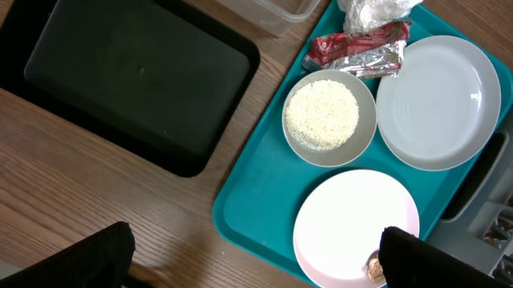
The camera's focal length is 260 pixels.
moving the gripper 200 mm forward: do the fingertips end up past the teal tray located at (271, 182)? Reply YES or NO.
NO.

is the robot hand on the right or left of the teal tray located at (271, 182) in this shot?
Left.

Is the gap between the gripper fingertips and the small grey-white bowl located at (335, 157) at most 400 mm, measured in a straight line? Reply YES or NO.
YES.

